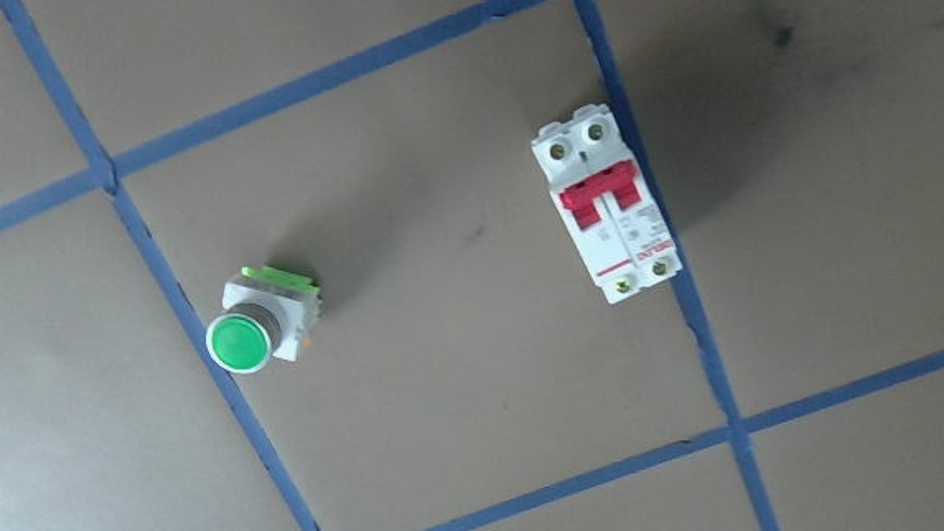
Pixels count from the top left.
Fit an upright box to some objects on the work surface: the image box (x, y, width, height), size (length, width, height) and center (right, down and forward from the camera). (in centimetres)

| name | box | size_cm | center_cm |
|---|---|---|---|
| white circuit breaker | [530, 106, 152, 197] | [7.9, 3.6, 6.9] | [5.8, -2.8, 33.1] |

